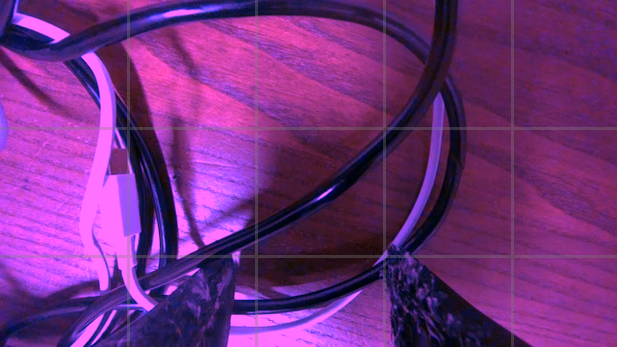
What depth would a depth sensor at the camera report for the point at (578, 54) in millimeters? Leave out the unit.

100

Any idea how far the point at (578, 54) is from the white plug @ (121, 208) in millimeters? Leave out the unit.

151

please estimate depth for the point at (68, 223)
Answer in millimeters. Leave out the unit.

104

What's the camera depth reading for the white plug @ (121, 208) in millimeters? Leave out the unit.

92

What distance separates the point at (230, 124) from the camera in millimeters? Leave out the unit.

102

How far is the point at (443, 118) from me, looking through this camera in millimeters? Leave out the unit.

101

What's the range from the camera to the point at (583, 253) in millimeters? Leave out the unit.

105

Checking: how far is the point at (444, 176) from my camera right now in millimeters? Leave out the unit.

103

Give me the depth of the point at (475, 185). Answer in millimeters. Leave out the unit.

103

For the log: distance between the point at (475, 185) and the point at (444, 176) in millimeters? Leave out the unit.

11

